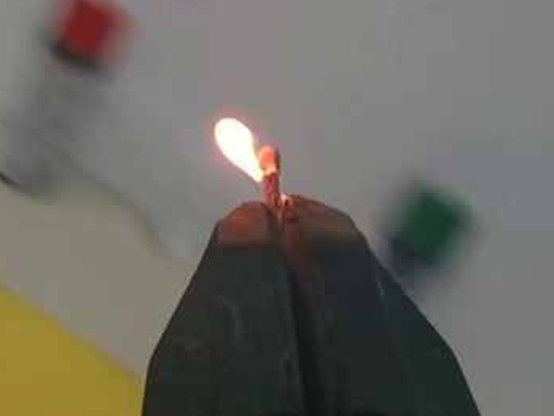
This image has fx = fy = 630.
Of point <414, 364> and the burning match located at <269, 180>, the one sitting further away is the burning match located at <269, 180>.
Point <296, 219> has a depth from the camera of 8.5 cm.
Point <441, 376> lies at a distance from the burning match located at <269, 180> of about 5.2 cm.
